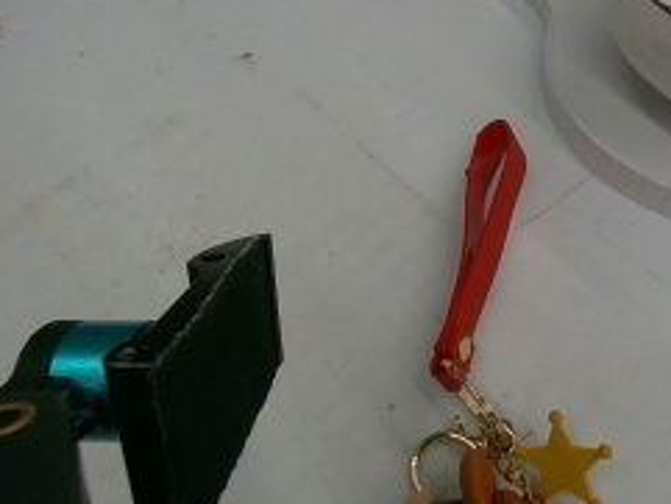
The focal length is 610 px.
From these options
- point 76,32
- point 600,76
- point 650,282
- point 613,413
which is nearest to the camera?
point 613,413

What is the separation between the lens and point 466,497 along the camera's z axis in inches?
5.90

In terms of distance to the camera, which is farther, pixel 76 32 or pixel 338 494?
pixel 76 32

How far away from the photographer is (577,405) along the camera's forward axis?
7.29 inches

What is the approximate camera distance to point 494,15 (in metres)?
0.294

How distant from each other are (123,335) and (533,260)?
0.169 m

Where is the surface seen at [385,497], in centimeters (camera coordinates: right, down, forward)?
(1.5, 7.4, 18.2)

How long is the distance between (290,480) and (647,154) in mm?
173

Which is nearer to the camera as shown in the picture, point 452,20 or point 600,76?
point 600,76

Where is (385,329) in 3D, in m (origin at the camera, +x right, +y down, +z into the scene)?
(0.018, 0.027, 0.212)

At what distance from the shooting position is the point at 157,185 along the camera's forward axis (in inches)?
10.61

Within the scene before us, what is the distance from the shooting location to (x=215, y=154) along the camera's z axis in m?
0.273

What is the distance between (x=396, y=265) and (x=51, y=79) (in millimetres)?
209

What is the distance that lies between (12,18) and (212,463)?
1.170 ft

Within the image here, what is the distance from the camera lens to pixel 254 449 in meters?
0.198

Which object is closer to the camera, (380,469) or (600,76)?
(380,469)

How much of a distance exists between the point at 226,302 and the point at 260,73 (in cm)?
23.2

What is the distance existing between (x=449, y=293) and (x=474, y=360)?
0.027m

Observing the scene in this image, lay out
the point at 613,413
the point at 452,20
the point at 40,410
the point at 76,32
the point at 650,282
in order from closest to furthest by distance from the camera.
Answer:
the point at 40,410, the point at 613,413, the point at 650,282, the point at 452,20, the point at 76,32

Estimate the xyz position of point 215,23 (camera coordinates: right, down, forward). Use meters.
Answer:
(-0.061, -0.119, 0.326)

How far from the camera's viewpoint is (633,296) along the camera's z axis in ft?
0.660

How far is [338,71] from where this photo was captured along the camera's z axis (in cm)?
29.1

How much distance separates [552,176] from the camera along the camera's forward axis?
0.773ft
